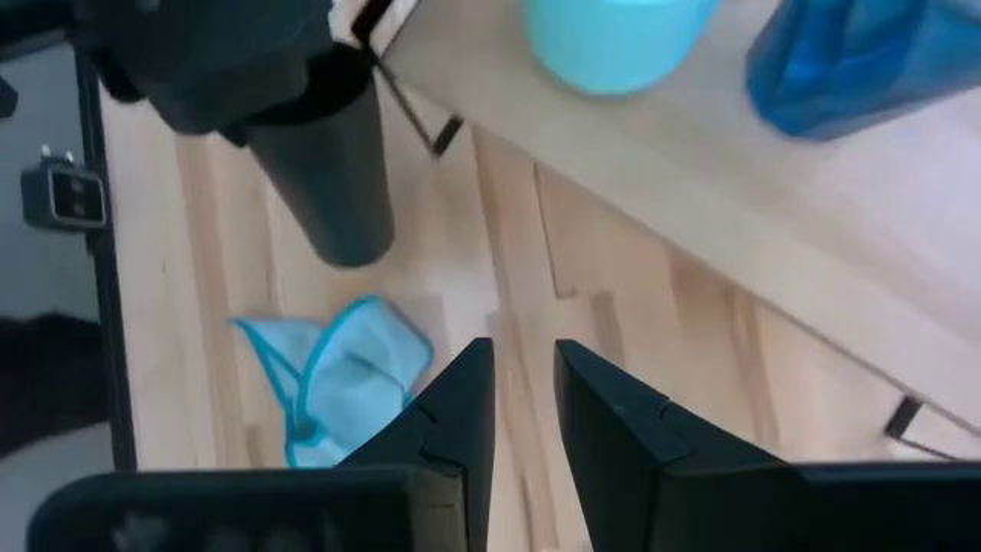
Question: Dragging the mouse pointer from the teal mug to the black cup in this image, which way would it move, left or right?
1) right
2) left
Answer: 2

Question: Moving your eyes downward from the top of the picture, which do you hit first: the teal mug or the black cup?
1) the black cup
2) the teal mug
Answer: 2

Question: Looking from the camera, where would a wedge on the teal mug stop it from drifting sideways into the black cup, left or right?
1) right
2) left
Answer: 2

